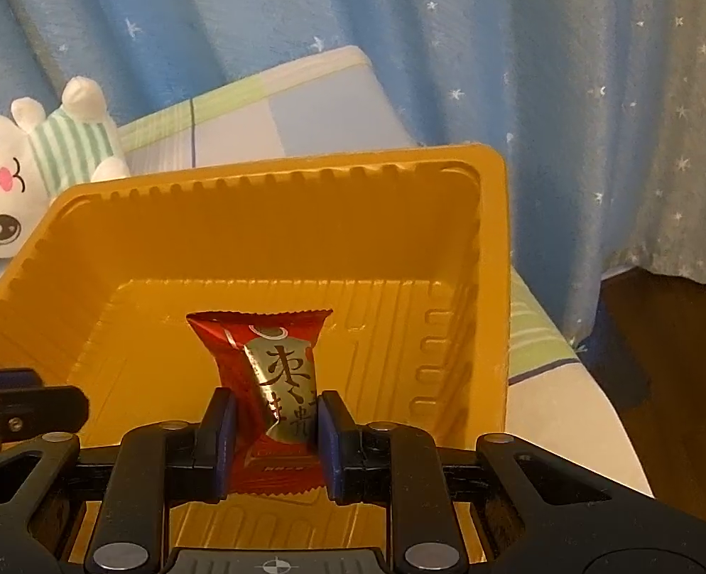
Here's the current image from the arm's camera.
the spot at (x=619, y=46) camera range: 0.691 meters.
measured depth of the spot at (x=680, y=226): 1.006 meters.
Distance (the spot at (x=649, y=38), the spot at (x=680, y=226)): 0.464 meters.
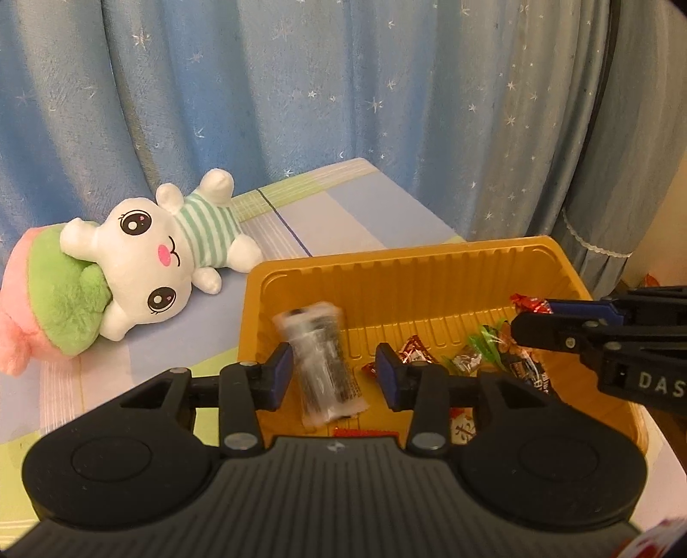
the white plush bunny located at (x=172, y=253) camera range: 0.266 meters.
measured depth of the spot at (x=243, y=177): 0.524 meters.
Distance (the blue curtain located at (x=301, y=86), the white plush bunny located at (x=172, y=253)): 0.322 meters.
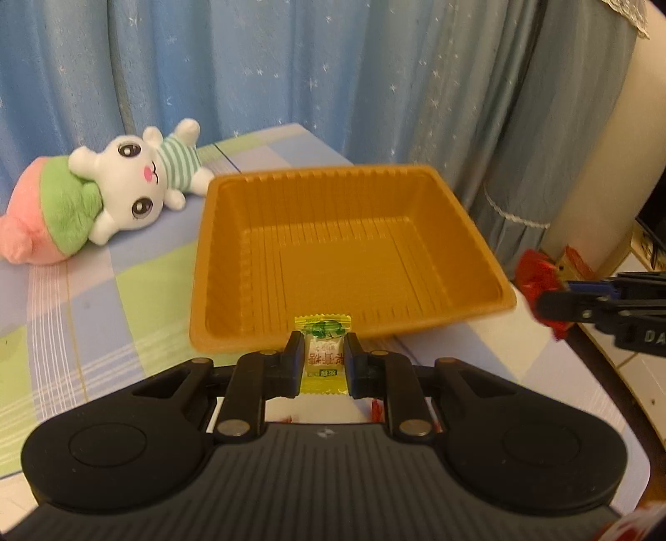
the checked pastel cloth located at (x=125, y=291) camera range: 0.296 meters.
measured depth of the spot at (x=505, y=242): 1.175 meters.
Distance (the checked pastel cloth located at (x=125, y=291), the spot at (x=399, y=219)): 0.346 meters.
